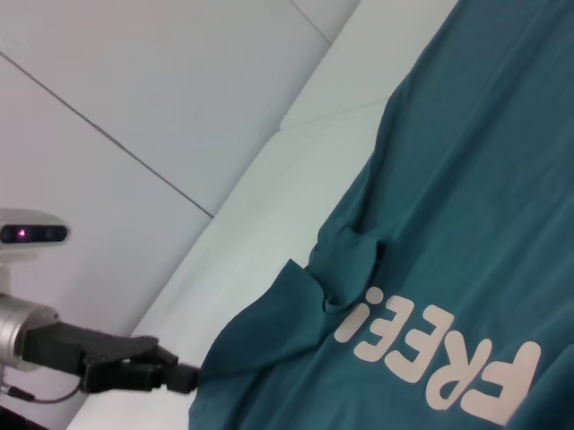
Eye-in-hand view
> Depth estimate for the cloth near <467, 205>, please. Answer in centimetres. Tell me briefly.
I'd say 41.0cm.
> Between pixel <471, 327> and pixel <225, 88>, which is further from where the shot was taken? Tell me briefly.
Probably pixel <225, 88>.
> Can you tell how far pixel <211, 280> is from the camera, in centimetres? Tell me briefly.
72.8cm or so.
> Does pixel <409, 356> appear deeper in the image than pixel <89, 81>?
No
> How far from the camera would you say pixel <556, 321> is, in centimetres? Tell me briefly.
Roughly 29.5cm from the viewpoint.
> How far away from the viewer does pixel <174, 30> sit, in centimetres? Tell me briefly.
Close to 85.4cm.
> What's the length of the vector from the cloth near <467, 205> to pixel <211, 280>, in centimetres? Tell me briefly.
Around 40.9cm, point to point.
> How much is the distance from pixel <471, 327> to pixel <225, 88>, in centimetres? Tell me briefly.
It's about 66.3cm.
